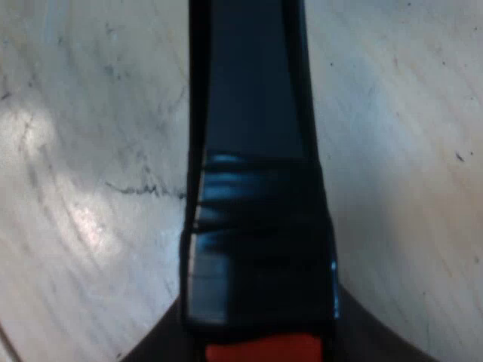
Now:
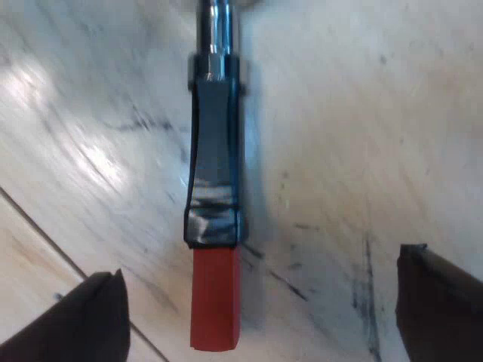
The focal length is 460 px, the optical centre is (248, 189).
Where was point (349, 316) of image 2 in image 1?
out of view
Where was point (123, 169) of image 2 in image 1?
[114, 241]
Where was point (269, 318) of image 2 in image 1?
out of view
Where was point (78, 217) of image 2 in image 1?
[42, 296]
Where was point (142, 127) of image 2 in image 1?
[151, 193]
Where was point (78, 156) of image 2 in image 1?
[61, 218]
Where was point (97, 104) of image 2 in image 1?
[102, 158]
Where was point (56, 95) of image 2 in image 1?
[54, 140]
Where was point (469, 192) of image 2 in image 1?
out of view
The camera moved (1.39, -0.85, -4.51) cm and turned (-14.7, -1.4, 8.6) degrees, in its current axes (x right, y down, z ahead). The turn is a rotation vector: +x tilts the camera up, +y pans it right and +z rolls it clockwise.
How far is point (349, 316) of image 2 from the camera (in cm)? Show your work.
Match in image 1: out of view, so can't triangulate
Depth: about 22.5 cm
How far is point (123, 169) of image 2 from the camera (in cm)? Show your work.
Match in image 1: (114, 241)
Lens distortion: small
With the camera's turn undone = (114, 241) rotated by (14.7, 1.4, -8.6) degrees = (127, 141)
Parallax in y = 141 - 169 = -28 px
Pixels from centre = 141 - 189 = -48 px
Depth = (focal length * move down - pixels from centre * move ahead) / parallax = (460 * (-0.85) - (-48) * (-4.51)) / (-28) = (-391 - 216.48) / (-28) = -607.48 / (-28) = 21.7 cm
